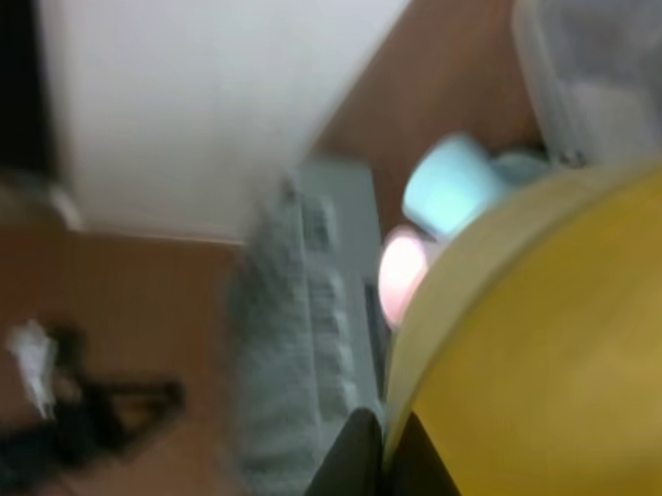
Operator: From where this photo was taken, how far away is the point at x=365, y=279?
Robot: 59.9 cm
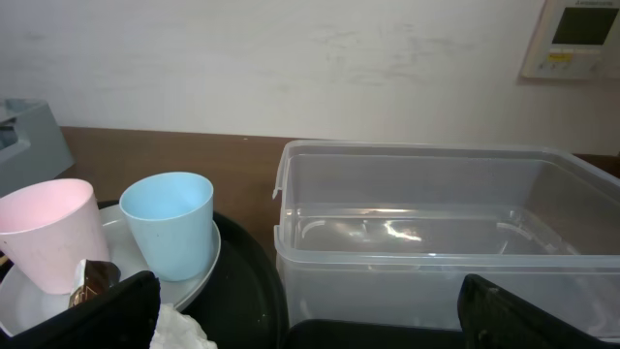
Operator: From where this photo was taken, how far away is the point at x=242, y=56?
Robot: 55.9 cm
